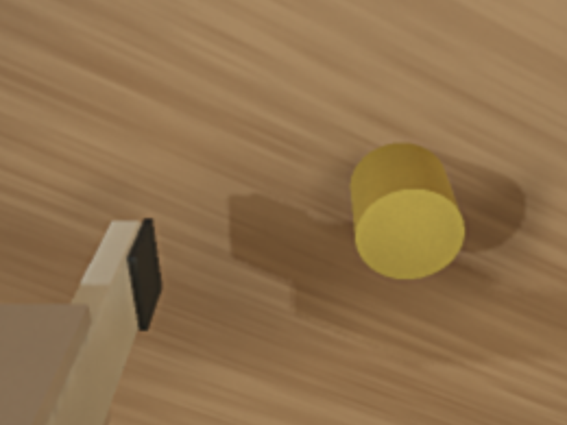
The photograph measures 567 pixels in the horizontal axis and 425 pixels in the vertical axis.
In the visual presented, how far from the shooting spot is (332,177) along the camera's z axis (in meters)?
0.196

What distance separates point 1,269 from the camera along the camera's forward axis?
21.7cm

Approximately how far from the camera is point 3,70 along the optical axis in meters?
0.181

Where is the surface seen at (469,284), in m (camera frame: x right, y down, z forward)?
(0.058, 0.022, 0.215)

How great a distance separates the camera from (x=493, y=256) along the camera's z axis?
0.687 feet

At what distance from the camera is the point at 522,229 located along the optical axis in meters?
0.204

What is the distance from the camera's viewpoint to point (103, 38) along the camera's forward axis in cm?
17.6

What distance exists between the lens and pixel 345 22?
17.1 centimetres

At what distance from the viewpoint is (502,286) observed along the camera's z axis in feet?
0.708

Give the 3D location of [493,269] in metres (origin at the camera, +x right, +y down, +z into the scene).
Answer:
(0.065, 0.017, 0.212)
